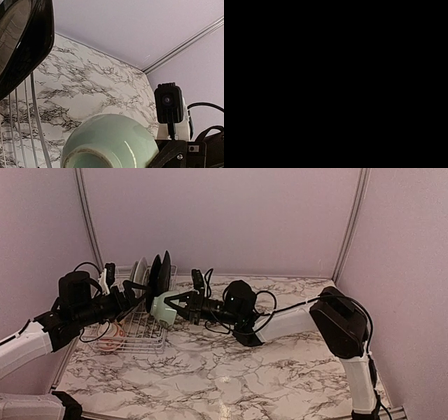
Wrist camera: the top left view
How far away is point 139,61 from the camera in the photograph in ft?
3.019

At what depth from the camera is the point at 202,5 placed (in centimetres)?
64.7

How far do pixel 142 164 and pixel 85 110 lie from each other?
343 millimetres

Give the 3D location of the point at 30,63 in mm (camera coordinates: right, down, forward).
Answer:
(-95, -25, 185)

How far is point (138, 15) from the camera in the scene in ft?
2.031

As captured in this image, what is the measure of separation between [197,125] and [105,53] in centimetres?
57.5

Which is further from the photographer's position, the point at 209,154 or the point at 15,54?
the point at 209,154

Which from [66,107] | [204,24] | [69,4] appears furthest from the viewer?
[204,24]

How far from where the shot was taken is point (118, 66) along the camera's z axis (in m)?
0.764

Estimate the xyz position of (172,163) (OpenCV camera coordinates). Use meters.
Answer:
(0.071, 0.092, 0.177)

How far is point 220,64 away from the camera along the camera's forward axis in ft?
2.450

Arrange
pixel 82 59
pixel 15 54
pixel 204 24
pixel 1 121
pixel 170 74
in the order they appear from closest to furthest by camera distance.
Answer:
pixel 15 54 < pixel 1 121 < pixel 82 59 < pixel 204 24 < pixel 170 74

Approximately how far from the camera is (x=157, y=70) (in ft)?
3.220

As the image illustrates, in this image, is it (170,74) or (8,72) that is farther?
(170,74)

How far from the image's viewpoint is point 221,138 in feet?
0.766

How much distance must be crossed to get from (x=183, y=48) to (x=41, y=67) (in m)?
0.757

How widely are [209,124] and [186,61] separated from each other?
35.8cm

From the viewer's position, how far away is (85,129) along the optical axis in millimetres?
156

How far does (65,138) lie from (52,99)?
100 millimetres

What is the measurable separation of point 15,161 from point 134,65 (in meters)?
0.788

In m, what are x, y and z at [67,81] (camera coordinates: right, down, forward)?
(-0.125, -0.009, 0.476)

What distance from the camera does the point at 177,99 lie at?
0.694 feet

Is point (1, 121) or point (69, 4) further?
point (69, 4)
